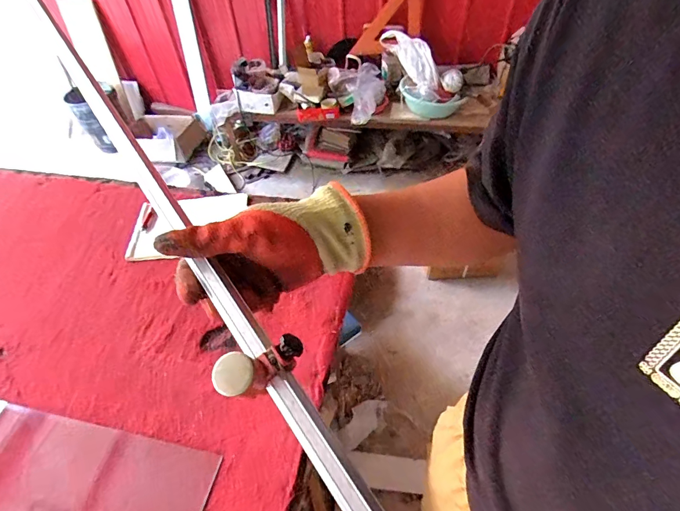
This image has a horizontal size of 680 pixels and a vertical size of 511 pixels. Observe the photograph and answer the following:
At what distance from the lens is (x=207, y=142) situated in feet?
8.765

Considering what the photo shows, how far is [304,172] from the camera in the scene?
253.5 centimetres

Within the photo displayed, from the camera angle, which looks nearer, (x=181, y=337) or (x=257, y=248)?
(x=257, y=248)

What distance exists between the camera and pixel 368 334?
1.598 m

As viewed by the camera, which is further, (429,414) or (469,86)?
(469,86)

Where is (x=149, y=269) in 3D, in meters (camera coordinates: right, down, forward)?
(-0.411, 0.029, 0.825)

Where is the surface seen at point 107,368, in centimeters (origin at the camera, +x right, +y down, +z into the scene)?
(-41.4, 20.1, 68.0)

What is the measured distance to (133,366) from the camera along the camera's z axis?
2.249ft

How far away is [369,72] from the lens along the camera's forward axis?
217.2 centimetres

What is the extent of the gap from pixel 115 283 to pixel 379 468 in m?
0.995

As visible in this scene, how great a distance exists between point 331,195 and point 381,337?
1.292 meters

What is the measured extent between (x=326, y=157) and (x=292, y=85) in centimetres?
45.9

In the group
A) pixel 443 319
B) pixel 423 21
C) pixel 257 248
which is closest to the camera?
pixel 257 248

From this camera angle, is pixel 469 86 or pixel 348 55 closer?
pixel 469 86

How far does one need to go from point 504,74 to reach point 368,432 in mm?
1963

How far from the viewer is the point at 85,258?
2.852 feet

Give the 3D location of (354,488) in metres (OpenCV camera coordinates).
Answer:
(0.010, 0.156, 0.257)

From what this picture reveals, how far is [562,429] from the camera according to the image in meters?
0.246

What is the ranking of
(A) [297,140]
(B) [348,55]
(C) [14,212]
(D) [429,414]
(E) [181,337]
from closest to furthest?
(E) [181,337]
(C) [14,212]
(D) [429,414]
(B) [348,55]
(A) [297,140]

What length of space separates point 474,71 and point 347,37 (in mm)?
822

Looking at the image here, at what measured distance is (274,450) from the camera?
57.1 centimetres

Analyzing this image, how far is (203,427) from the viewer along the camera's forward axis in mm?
610

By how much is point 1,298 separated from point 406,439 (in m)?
1.202
